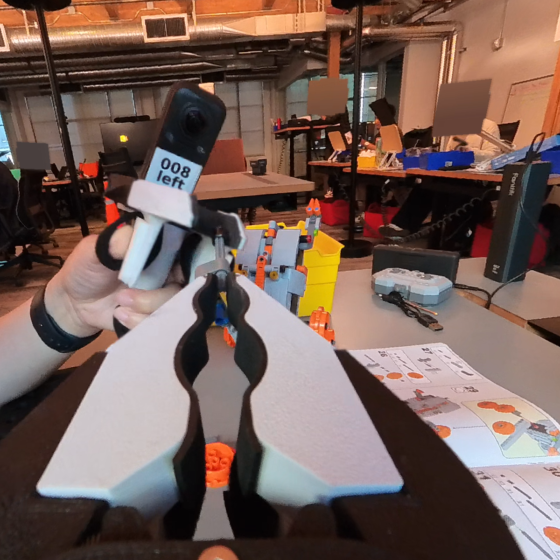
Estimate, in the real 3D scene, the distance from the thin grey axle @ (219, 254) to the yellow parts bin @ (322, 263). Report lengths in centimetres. 37.0
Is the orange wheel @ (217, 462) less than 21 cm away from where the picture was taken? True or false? false
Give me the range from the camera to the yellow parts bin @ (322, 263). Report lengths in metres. 0.524
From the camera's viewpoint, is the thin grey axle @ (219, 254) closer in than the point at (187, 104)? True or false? true
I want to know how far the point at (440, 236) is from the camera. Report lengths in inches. 135.4
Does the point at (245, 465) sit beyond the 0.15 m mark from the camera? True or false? false
